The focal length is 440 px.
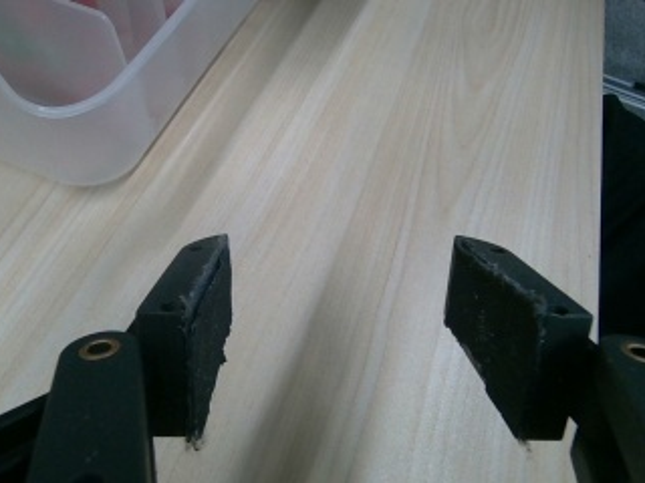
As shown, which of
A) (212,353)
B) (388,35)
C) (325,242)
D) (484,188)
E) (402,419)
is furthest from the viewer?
(388,35)

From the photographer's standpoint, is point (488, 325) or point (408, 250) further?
point (408, 250)

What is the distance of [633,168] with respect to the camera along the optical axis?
0.312 meters

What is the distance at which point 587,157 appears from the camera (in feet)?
0.724

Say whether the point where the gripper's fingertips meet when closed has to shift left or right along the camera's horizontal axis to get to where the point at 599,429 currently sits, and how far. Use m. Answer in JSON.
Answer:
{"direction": "right", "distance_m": 0.034}

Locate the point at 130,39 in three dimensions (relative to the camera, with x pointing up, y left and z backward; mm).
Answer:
(76, 72, -160)

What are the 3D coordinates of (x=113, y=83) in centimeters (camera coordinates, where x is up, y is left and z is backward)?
(5.0, 6.6, -13.4)

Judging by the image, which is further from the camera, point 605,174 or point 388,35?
point 605,174

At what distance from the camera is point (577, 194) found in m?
0.208

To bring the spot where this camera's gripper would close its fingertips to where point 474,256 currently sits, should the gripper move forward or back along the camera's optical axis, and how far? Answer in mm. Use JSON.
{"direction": "back", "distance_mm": 33}

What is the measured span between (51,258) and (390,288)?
0.127 meters

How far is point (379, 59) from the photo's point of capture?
234 mm

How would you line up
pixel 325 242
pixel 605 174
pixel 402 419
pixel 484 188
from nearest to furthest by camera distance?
1. pixel 402 419
2. pixel 325 242
3. pixel 484 188
4. pixel 605 174

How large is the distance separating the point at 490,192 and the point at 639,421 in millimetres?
162

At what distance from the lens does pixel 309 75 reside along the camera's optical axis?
221 mm

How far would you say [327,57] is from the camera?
0.229 metres

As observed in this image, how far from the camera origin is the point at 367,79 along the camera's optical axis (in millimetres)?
225

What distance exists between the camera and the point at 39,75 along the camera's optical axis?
163mm

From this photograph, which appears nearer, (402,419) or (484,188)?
(402,419)

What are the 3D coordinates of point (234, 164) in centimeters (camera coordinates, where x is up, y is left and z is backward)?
(3.4, 3.8, -18.8)

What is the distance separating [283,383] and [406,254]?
0.071m

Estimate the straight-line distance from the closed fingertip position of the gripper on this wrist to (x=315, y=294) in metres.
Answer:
0.053

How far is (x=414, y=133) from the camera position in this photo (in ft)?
0.693

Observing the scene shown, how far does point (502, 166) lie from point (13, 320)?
0.211m

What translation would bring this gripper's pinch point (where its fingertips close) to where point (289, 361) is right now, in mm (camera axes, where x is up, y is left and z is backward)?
(-34, 16, -38)

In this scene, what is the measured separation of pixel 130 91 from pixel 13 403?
107 millimetres

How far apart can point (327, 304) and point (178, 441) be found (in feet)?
0.222
